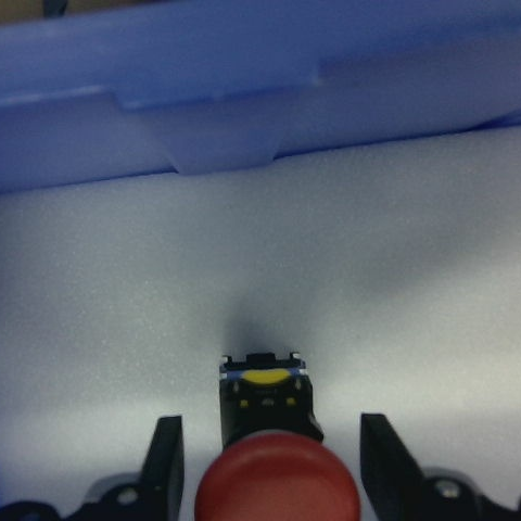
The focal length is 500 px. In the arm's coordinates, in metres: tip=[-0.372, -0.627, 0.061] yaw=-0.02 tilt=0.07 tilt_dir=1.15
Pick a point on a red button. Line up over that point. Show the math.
Red button: pixel (274, 482)
Going straight down, the gripper lands at: (270, 442)
Error right in the picture ≈ -0.003 m
Error up in the picture ≈ 0.009 m (measured parallel to the ground, though from here the point appears below the landing spot)
Picture right, in the arm's axes = (cos(yaw), sin(yaw)) = (cos(-0.02), sin(-0.02)) = (1.000, -0.020)
Picture up, in the arm's axes = (-sin(yaw), cos(yaw)) = (0.020, 1.000)
Move = error right · picture right + error up · picture up = -0.003 · (1.000, -0.020) + 0.009 · (0.020, 1.000) = (-0.003, 0.009) m
Target = tip + move = (-0.372, -0.627) + (-0.003, 0.009) = (-0.375, -0.618) m
Length of the move = √((-0.003)² + 0.009²) = 0.009 m
Already lined up (within 0.02 m)? 0.009 < 0.02, so yes
